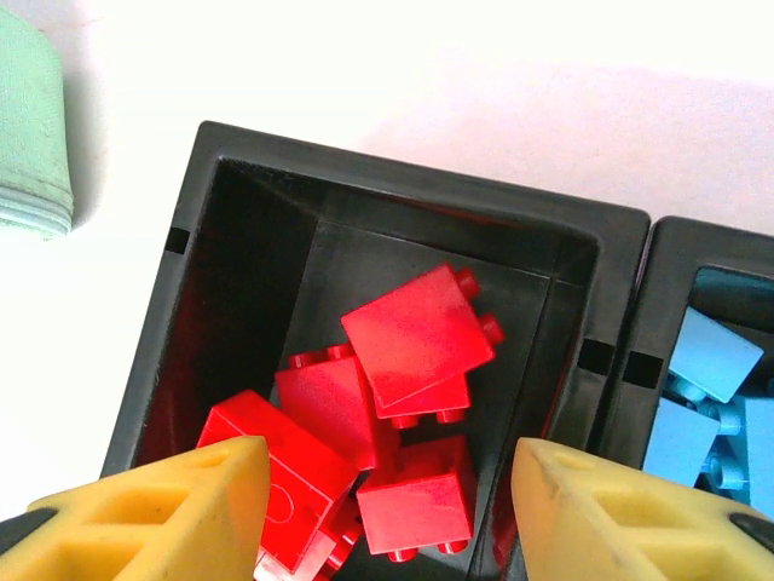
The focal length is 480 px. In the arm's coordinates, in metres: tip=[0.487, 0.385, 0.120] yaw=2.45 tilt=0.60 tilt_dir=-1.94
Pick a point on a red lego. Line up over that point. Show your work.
Red lego: pixel (415, 507)
Going straight down, the gripper lands at: (429, 414)
Offset right in the picture ~ -0.003 m
Offset up in the picture ~ -0.026 m
Picture right, in the arm's axes = (cos(yaw), sin(yaw)) = (cos(2.45), sin(2.45)) = (-0.770, 0.638)
Picture up, in the arm's axes = (-sin(yaw), cos(yaw)) = (-0.638, -0.770)
Move = offset right * picture right + offset up * picture up = -0.003 * (-0.770, 0.638) + (-0.026) * (-0.638, -0.770) = (0.019, 0.018) m
Goal = tip + move = (0.487, 0.385) + (0.019, 0.018) = (0.506, 0.403) m
Distance to move = sqrt(0.019**2 + 0.018**2) = 0.026 m
Lined up before the move (within 0.02 m)? 0.026 >= 0.02, so no
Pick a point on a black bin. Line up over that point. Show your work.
Black bin: pixel (292, 233)
Going straight down, the gripper lands at: (429, 414)
Offset right in the picture ~ -0.056 m
Offset up in the picture ~ 0.064 m
Picture right, in the arm's axes = (cos(yaw), sin(yaw)) = (cos(2.45), sin(2.45)) = (-0.770, 0.638)
Picture up, in the arm's axes = (-sin(yaw), cos(yaw)) = (-0.638, -0.770)
Move = offset right * picture right + offset up * picture up = -0.056 * (-0.770, 0.638) + 0.064 * (-0.638, -0.770) = (0.002, -0.085) m
Goal = tip + move = (0.487, 0.385) + (0.002, -0.085) = (0.489, 0.300) m
Distance to move = sqrt(0.002**2 + (-0.085)**2) = 0.085 m
Lined up before the move (within 0.02 m)? 0.085 >= 0.02, so no
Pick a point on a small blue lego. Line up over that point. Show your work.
Small blue lego: pixel (714, 360)
Going straight down, the gripper lands at: (429, 414)
Offset right in the picture ~ 0.083 m
Offset up in the picture ~ 0.018 m
Picture right, in the arm's axes = (cos(yaw), sin(yaw)) = (cos(2.45), sin(2.45)) = (-0.770, 0.638)
Picture up, in the arm's axes = (-sin(yaw), cos(yaw)) = (-0.638, -0.770)
Move = offset right * picture right + offset up * picture up = 0.083 * (-0.770, 0.638) + 0.018 * (-0.638, -0.770) = (-0.075, 0.039) m
Goal = tip + move = (0.487, 0.385) + (-0.075, 0.039) = (0.412, 0.424) m
Distance to move = sqrt((-0.075)**2 + 0.039**2) = 0.085 m
Lined up before the move (within 0.02 m)? 0.085 >= 0.02, so no
